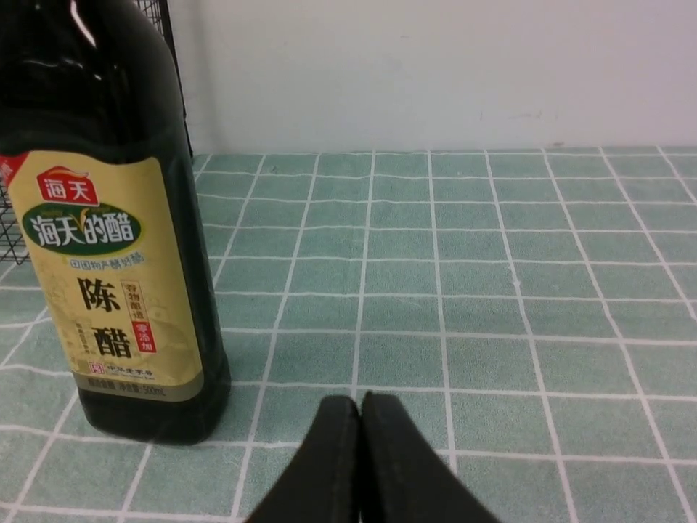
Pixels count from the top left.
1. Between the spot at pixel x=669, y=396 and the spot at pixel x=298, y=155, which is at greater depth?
spot at pixel x=298, y=155
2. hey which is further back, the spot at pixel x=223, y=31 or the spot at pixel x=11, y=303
spot at pixel x=223, y=31
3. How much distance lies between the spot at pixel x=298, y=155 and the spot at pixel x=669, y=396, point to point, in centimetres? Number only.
36.1
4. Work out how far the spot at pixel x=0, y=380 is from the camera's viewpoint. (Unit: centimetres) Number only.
35.7
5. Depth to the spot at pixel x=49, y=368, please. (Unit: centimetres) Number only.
36.4
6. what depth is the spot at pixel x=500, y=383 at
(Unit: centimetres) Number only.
34.3
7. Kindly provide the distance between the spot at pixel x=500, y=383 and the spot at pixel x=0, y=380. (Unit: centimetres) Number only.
27.0
